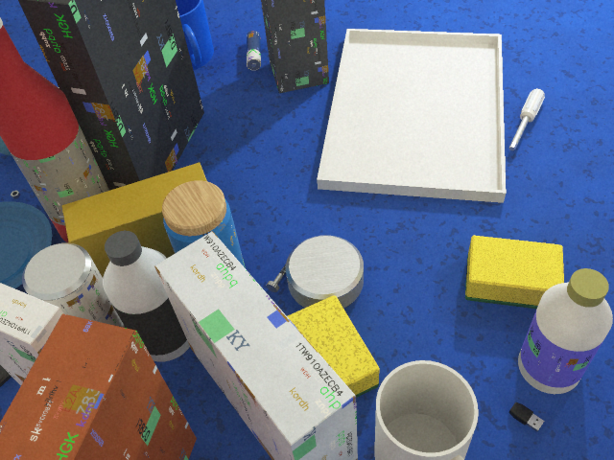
Depth reading at the can at (324, 270), in cm? A rough figure will do. Leave out the unit.
Answer:
71
What's the camera depth reading for the box at (259, 356), in cm? A rough figure will do. Leave out the unit.
Answer:
52
Depth to the bottle at (142, 296), please. (in cm) A rough figure will do. Leave out the unit.
Answer:
60
What's the depth of the sponge at (511, 270) in this frame, in cm? A rough figure will do. Leave out the unit.
Answer:
69
